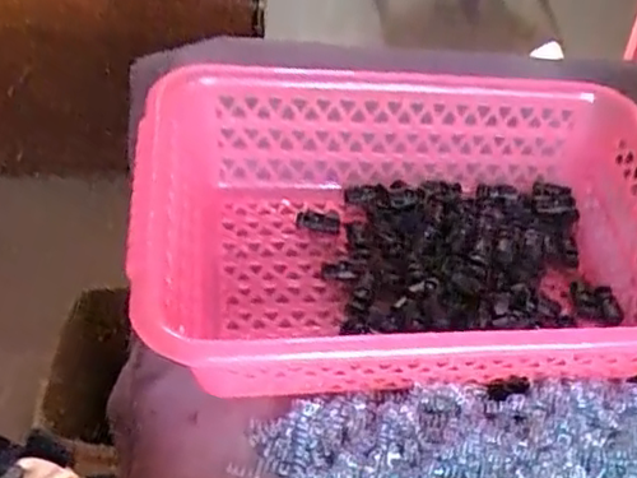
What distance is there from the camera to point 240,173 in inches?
20.13

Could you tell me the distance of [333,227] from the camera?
494 mm

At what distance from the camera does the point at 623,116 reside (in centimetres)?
48.4

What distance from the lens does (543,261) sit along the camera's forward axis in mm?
482

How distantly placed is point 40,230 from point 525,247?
0.729 metres

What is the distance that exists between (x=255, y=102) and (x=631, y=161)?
0.240 meters

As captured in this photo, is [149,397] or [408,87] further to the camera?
[408,87]

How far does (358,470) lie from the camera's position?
36.3cm

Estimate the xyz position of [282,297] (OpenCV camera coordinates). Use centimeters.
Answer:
(-2.0, 3.5, 45.6)

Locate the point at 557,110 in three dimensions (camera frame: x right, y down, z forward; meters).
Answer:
(0.158, -0.084, 0.508)

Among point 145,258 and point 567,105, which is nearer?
point 145,258

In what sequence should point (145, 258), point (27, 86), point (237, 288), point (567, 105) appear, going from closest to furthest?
point (145, 258) < point (237, 288) < point (567, 105) < point (27, 86)

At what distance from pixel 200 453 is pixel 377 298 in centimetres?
13.1

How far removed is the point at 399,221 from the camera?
1.592 ft

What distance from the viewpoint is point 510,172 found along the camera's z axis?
529 millimetres

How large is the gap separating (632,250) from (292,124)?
0.735 feet

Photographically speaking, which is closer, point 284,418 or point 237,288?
point 284,418

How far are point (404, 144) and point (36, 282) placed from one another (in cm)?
68.3

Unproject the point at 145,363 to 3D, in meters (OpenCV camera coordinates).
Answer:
(-0.088, 0.065, 0.409)

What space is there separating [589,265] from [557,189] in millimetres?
63

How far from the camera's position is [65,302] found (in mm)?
1045

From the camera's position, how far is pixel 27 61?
96.0 centimetres

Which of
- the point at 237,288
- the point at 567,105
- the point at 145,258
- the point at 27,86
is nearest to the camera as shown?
the point at 145,258
